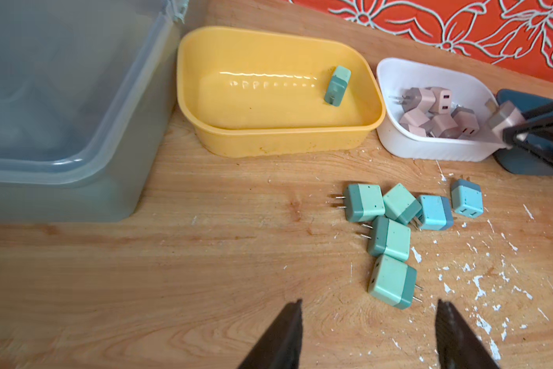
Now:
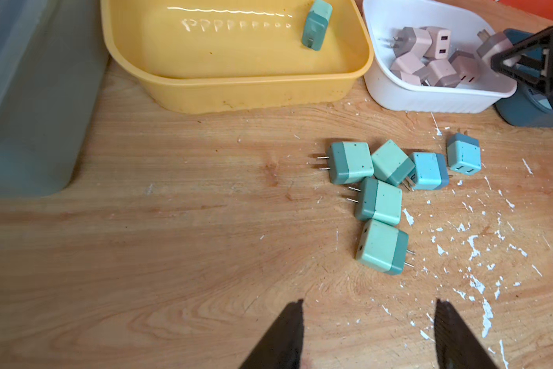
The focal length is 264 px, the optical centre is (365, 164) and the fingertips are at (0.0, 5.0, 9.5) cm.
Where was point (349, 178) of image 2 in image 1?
[363, 217]
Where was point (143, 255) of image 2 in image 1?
[184, 277]
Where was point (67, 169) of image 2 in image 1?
[133, 201]
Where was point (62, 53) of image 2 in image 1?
[148, 109]
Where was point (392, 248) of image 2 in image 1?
[402, 282]
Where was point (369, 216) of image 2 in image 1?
[381, 252]
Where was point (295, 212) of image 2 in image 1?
[314, 245]
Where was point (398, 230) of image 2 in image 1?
[407, 265]
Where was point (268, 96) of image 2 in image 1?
[296, 144]
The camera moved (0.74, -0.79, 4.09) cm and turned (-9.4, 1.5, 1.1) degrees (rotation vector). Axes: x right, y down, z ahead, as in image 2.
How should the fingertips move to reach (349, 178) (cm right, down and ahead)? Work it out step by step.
Same point in image 1: (363, 217)
Lens distortion: small
With the camera's turn undone = (363, 217) rotated by (9.4, -1.5, -1.1) degrees = (357, 173)
Disparity in x = 357 - 349 = 8 px, too small to triangulate
Depth ~ 28.9 cm
Right of the camera = (x - centre x) * depth / focal length = (349 - 365) * 28.9 / 264 = -1.8 cm
Down from the camera = (y - centre y) * depth / focal length = (178 - 164) * 28.9 / 264 = 1.5 cm
From the fingertips = (right, down, depth) - fingertips = (-1.8, 1.5, 28.9) - (0.0, 5.0, 9.5) = (-1.8, -3.5, 19.4) cm
If I closed now, would that point be between the fingertips? no
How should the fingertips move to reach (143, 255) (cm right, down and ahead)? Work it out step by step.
Same point in image 1: (184, 277)
Lens distortion: small
With the camera's turn undone = (184, 277) rotated by (9.4, -1.5, -1.1) degrees = (186, 234)
Disparity in x = 186 - 143 = 43 px
Pixels from centre = 186 - 365 = -179 px
Depth = (focal length * move right - pixels from centre * move ahead) / disparity = (264 * 0.74 - (-179) * 4.09) / 43 = (195.36 - (-732.11)) / 43 = 927.47 / 43 = 21.6 cm
Right of the camera ~ -18.2 cm
Down from the camera ~ 7.0 cm
From the fingertips = (right, down, depth) - fingertips = (-18.2, 7.0, 21.6) - (0.0, 5.0, 9.5) = (-18.2, 2.0, 12.1) cm
If I closed now, would that point be between the fingertips? no
